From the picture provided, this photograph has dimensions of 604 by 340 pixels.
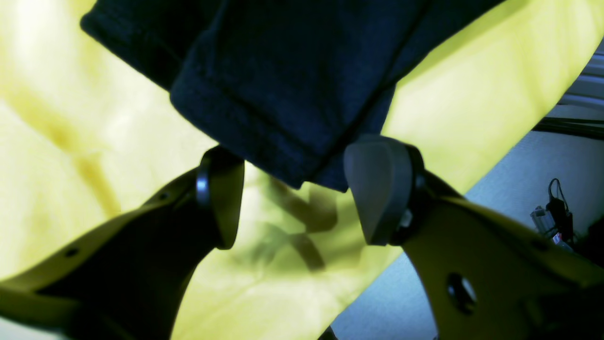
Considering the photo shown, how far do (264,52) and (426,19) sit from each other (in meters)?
0.086

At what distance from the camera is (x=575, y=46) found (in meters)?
0.156

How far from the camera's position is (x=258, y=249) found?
6.38 inches

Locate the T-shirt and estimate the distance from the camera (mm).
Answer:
[292, 80], 130 mm

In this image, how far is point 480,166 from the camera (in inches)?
6.40

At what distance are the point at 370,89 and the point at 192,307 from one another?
173mm

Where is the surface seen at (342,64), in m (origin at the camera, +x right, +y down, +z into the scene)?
(0.019, -0.057, 0.134)

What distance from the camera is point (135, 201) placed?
0.470 feet

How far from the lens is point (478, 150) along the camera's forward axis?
160mm

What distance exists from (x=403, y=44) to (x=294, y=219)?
117 mm

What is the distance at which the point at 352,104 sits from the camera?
0.449ft

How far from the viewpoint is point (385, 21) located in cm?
13.1

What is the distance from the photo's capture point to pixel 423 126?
15.6cm

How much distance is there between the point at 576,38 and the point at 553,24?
0.85 inches

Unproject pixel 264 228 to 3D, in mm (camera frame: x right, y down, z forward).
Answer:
(-26, 35, 160)
